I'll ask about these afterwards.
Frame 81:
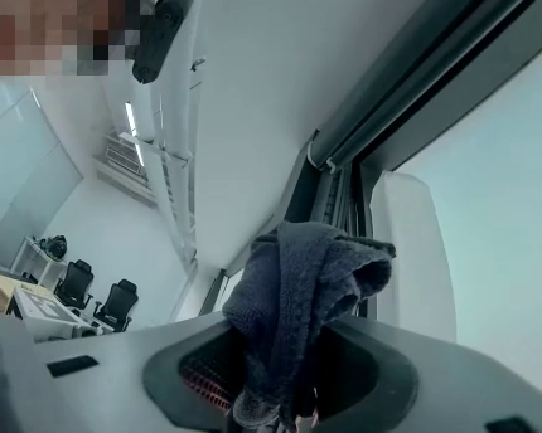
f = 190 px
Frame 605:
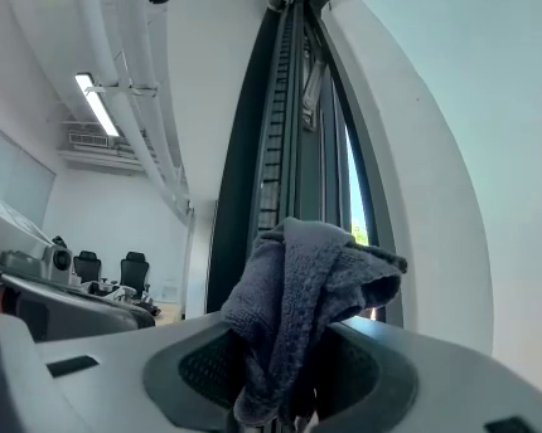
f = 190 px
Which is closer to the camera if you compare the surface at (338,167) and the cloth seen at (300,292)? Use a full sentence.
When the surface at (338,167) and the cloth seen at (300,292) are compared by distance to the camera, the closer is the cloth seen at (300,292).
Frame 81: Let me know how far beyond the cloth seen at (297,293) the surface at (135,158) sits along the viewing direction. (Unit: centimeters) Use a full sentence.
How much farther the surface at (135,158) is than the cloth seen at (297,293) from the camera: 292.8 centimetres.
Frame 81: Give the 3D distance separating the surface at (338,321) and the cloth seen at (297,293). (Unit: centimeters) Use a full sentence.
The distance from the surface at (338,321) to the cloth seen at (297,293) is 2.5 centimetres.
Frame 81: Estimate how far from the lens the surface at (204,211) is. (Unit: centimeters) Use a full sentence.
As far as I can tell, the surface at (204,211) is 84.7 centimetres from the camera.
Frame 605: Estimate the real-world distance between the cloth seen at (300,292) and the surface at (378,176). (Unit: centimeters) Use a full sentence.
A string stretched from the cloth seen at (300,292) to the surface at (378,176) would measure 15.4 centimetres.
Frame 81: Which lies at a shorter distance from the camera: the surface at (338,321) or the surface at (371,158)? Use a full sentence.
The nearer to the camera, of the surface at (338,321) and the surface at (371,158), is the surface at (338,321).
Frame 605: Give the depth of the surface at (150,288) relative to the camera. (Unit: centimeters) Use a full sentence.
Along the camera's viewing axis, the surface at (150,288) is 305.3 centimetres out.
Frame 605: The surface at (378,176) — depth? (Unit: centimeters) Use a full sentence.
Along the camera's viewing axis, the surface at (378,176) is 17.0 centimetres out.
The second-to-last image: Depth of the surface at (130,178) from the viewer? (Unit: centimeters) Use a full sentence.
Seen from the camera, the surface at (130,178) lies at a depth of 328.1 centimetres.
